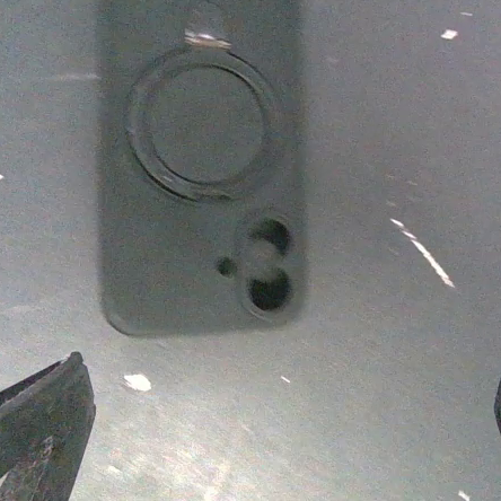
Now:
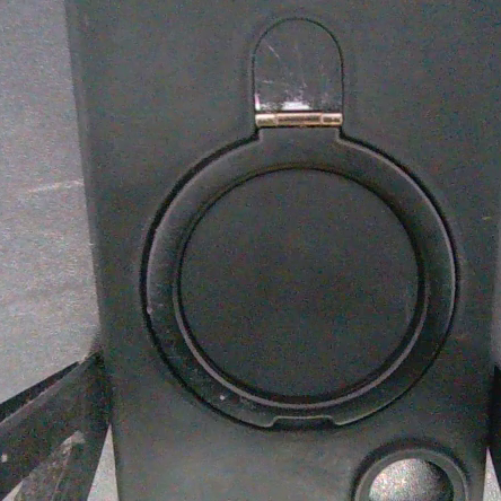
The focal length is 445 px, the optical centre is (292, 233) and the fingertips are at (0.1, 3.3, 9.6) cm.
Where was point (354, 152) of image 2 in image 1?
[234, 61]
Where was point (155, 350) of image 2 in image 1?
[130, 151]
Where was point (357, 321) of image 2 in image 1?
[236, 143]
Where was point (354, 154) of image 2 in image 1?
[234, 61]
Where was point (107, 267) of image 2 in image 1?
[109, 105]
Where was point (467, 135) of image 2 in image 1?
[284, 59]
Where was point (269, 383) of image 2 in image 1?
[192, 175]
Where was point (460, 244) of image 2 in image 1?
[284, 106]
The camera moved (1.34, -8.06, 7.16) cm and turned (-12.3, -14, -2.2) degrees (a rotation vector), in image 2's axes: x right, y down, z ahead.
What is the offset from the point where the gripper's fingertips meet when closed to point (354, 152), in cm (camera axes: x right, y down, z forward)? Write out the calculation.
Match in image 1: (234, 61)
Lens distortion: small
With the camera's turn undone = (234, 61) rotated by (12.3, 14, 2.2) degrees = (353, -61)
Parallax in y = -61 - 152 = -213 px
Pixels from centre = -61 - 233 = -294 px
Depth = (focal length * move down - pixels from centre * move ahead) / parallax = (445 * (-8.06) - (-294) * 7.16) / (-213) = (-3586.7 - (-2105.04)) / (-213) = -1481.66 / (-213) = 7.0 cm
Right of the camera = (x - centre x) * depth / focal length = (354 - 292) * 7.0 / 445 = 1.0 cm
Down from the camera = (y - centre y) * depth / focal length = (152 - 233) * 7.0 / 445 = -1.3 cm
Offset = (right, down, depth) - fingertips = (1.0, -1.3, 7.0) - (0.1, 3.3, 9.6) = (0.9, -4.6, -2.6) cm
Between the fingers? no
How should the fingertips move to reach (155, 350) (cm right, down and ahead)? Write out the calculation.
Match in image 1: (130, 151)
Lens distortion: small
With the camera's turn undone = (130, 151) rotated by (12.3, 14, 2.2) degrees = (244, 50)
Parallax in y = 50 - 350 = -300 px
Pixels from centre = 50 - 233 = -183 px
Depth = (focal length * move down - pixels from centre * move ahead) / parallax = (445 * (-8.06) - (-183) * 7.16) / (-300) = (-3586.7 - (-1310.28)) / (-300) = -2276.42 / (-300) = 7.6 cm
Right of the camera = (x - centre x) * depth / focal length = (155 - 292) * 7.6 / 445 = -2.3 cm
Down from the camera = (y - centre y) * depth / focal length = (350 - 233) * 7.6 / 445 = 2.0 cm
Offset = (right, down, depth) - fingertips = (-2.3, 2.0, 7.6) - (0.1, 3.3, 9.6) = (-2.4, -1.3, -2.0) cm
Between the fingers? no
